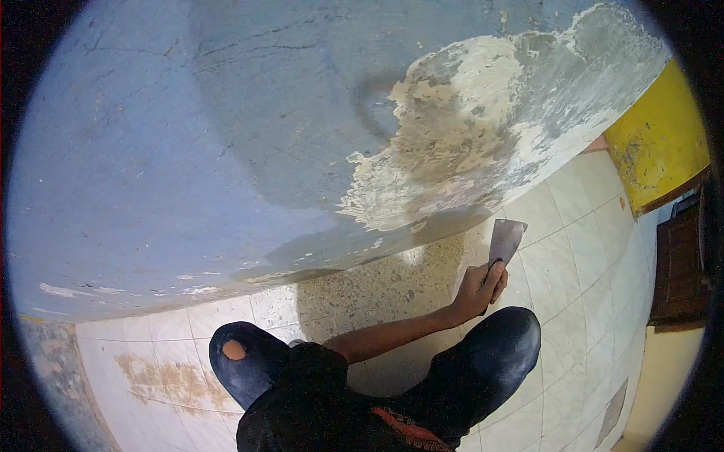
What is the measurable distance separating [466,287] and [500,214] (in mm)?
536

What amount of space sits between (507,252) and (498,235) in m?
0.04

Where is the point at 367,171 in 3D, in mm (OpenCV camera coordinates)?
(3, -44, 168)

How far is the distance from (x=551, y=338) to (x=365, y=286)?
30.19 inches

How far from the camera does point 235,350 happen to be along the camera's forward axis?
250mm

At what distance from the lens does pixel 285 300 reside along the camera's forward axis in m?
0.67

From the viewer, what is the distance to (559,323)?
2.042ft

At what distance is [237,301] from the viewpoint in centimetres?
67.0

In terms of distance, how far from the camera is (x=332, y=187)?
0.18 metres

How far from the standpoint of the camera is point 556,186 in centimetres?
76.7

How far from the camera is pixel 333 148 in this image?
13.0 centimetres

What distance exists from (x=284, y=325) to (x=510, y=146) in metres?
0.71

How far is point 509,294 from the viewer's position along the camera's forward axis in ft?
2.19

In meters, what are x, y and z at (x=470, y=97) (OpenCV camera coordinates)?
(0.061, -0.076, 0.106)

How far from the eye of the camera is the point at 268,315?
65.8 cm

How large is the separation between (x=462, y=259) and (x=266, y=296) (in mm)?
634

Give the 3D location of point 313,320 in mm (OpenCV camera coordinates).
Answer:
(-149, 270, 649)
